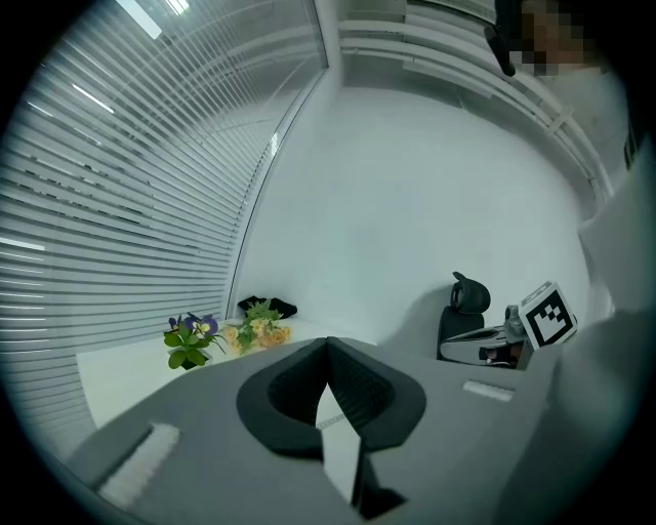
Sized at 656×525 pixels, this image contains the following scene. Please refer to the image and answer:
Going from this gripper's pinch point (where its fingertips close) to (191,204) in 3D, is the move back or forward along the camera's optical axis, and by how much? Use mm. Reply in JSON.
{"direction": "forward", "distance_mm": 226}

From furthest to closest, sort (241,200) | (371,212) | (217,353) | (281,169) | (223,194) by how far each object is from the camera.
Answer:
(371,212) > (281,169) > (241,200) > (223,194) > (217,353)

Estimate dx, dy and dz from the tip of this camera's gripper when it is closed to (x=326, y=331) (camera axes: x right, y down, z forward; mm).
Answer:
(-18, 279, 582)

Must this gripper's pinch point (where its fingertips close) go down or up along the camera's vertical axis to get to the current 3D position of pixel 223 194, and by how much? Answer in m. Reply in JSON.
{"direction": "up", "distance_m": 0.284}

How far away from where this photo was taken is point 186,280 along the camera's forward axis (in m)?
0.364

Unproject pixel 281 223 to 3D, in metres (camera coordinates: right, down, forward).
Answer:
(-0.271, -0.221, 0.852)

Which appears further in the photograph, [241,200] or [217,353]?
[241,200]

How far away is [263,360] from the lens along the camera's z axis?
0.067 meters

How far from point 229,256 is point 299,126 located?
0.760 metres

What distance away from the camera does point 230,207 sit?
0.492 m

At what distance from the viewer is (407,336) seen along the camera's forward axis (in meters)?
0.686

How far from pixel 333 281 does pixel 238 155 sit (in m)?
0.680

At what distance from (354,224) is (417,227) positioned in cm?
33.7

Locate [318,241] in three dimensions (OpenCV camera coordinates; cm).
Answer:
(-5.5, -10.6, 80.9)

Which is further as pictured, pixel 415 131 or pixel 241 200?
pixel 415 131

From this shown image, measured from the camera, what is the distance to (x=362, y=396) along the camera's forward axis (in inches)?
2.42

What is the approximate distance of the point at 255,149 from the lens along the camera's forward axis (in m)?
0.508

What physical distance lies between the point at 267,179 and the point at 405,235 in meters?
0.700

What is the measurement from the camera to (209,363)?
21.4 centimetres

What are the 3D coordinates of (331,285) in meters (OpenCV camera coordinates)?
(0.015, 0.122, 0.775)

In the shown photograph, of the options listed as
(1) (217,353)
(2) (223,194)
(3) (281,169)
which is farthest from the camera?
(3) (281,169)

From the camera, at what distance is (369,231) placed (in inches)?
30.41

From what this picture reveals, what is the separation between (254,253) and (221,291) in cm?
20.5

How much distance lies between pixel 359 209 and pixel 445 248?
504mm

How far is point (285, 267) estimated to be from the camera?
82.5cm

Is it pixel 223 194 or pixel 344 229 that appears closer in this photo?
pixel 223 194

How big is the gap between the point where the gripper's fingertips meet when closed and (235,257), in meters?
0.563
